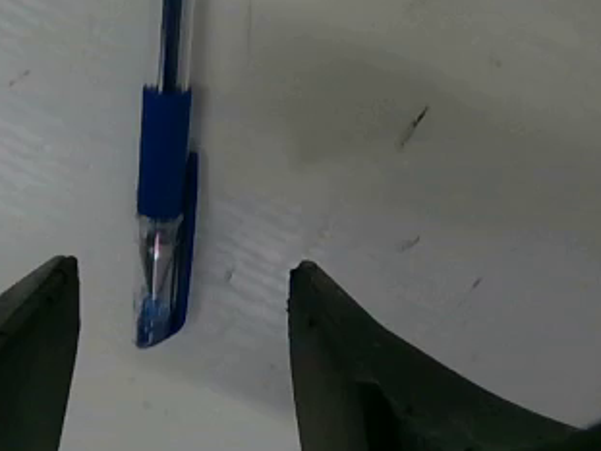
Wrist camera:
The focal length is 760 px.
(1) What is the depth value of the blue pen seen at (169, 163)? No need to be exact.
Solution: 17 centimetres
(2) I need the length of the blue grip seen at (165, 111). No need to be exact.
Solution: 3 centimetres
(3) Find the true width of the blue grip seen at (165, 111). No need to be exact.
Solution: 1 centimetre
